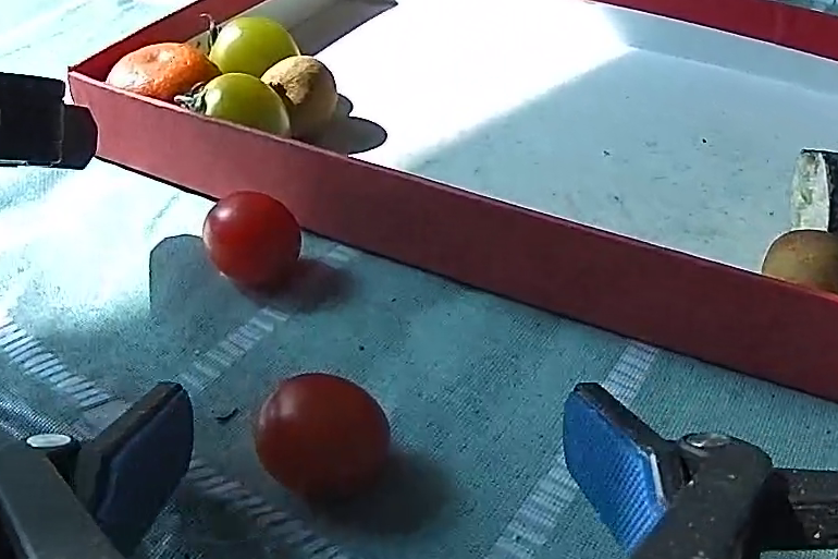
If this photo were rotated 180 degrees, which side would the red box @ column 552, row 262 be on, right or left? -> left
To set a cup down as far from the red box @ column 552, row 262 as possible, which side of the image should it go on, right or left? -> left
